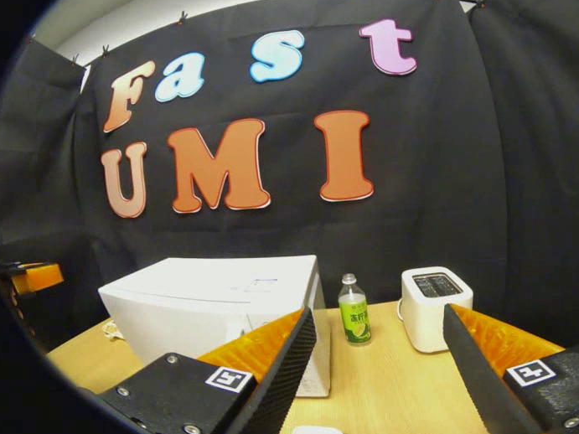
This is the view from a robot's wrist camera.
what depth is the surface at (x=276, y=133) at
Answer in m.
Estimated at 0.797 m.
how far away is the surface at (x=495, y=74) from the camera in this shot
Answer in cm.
Roughly 62.8 cm from the viewpoint.
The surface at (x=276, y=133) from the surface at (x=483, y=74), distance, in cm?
That's roughly 78.8 cm.
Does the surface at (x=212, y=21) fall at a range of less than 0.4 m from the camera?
no
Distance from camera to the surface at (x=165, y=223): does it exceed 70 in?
no
